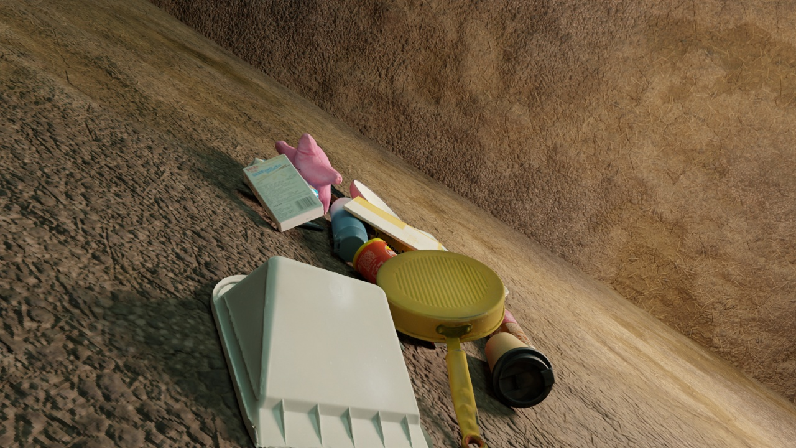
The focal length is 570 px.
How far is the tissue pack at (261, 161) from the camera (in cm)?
110.8
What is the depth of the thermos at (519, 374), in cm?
88.5
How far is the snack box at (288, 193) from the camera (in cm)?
101.6
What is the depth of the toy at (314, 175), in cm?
117.6
